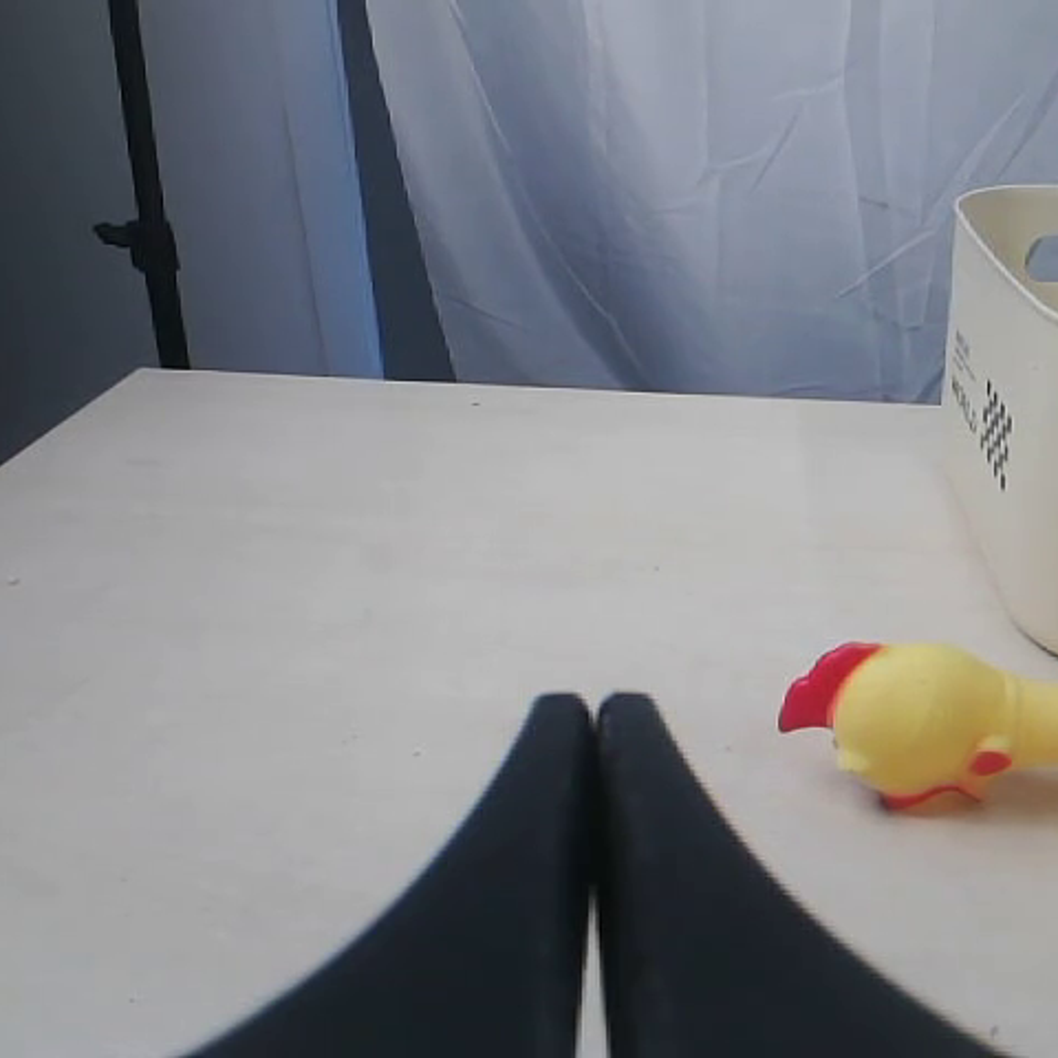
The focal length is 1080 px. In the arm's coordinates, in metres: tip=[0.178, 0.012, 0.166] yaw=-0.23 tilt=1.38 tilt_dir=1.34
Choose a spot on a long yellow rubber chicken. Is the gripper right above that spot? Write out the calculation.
Long yellow rubber chicken: pixel (929, 721)
Spot straight below the gripper: below the picture
Offset right in the picture ≈ 0.108 m
Offset up in the picture ≈ 0.173 m
Picture right, in the arm's axes = (cos(yaw), sin(yaw)) = (cos(-0.23), sin(-0.23)) = (0.974, -0.228)
Picture up, in the arm's axes = (-sin(yaw), cos(yaw)) = (0.228, 0.974)
Move = offset right × picture right + offset up × picture up = 0.108 × (0.974, -0.228) + 0.173 × (0.228, 0.974) = (0.145, 0.144) m
Goal = tip + move = (0.178, 0.012) + (0.145, 0.144) = (0.323, 0.156) m
Distance to move = √(0.145² + 0.144²) = 0.204 m
Lined up (within 0.02 m)? 0.204 ≥ 0.02, so no
